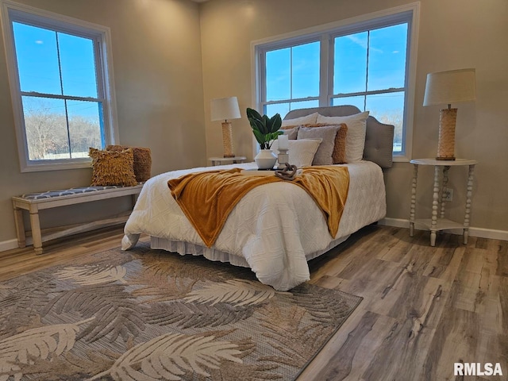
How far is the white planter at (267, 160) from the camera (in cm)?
251.8
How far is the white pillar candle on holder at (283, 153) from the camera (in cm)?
236.9
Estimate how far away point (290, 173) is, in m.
2.209
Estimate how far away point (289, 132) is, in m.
3.453
